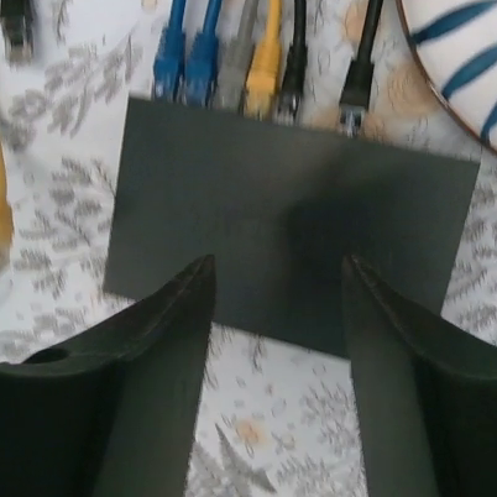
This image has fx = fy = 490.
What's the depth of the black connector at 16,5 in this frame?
approx. 9.6 in

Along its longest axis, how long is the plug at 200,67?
approx. 1.3 in

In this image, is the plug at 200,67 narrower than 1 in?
yes

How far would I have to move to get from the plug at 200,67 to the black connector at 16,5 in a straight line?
approx. 4.2 in

